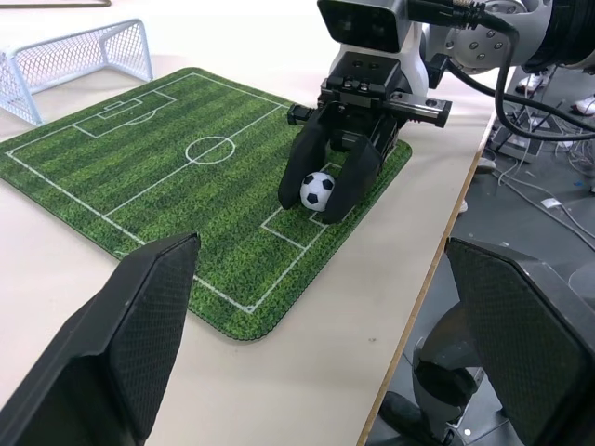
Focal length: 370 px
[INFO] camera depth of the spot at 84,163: 9.4 inches.
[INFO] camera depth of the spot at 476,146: 11.2 inches.
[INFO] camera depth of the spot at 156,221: 8.0 inches.
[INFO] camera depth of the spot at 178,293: 3.4 inches.
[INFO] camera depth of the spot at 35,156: 9.5 inches.
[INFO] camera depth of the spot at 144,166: 9.4 inches.
